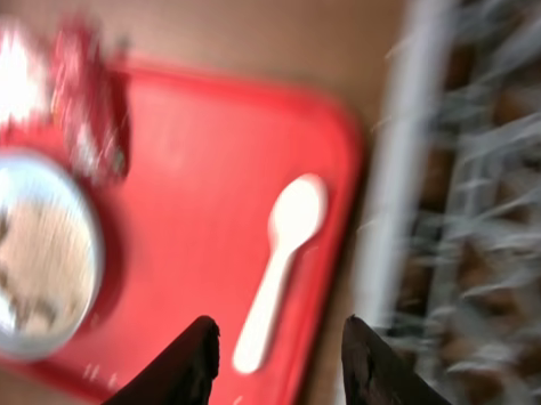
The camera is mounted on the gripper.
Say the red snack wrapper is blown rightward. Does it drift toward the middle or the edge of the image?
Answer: the middle
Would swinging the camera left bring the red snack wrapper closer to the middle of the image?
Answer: yes
